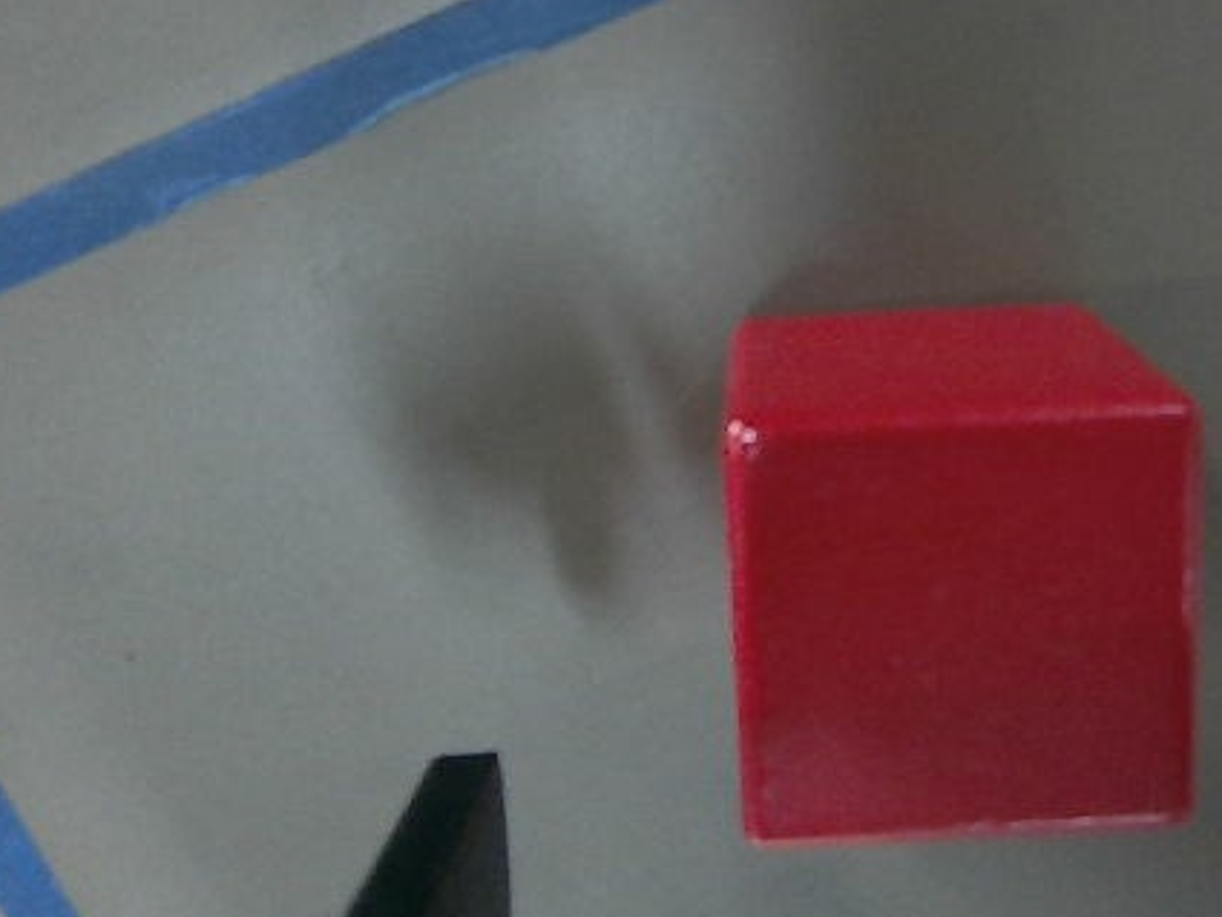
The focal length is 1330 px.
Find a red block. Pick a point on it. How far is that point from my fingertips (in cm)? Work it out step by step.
Where the fingertips would meet: pixel (901, 776), depth ~ 16.0 cm
Red block: pixel (967, 487), depth ~ 13.4 cm
Forward = object depth - fingertip depth = 13.4 - 16.0 = -2.6 cm
Right of the fingertips ~ 0.5 cm
Down from the fingertips ~ -3.9 cm
Distance = sqrt(forward**2 + right**2 + down**2) = sqrt((-2.6)**2 + 0.5**2 + (-3.9)**2) = 4.7 cm
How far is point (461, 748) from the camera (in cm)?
19.2
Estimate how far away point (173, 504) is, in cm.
18.4
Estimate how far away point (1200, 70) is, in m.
0.178
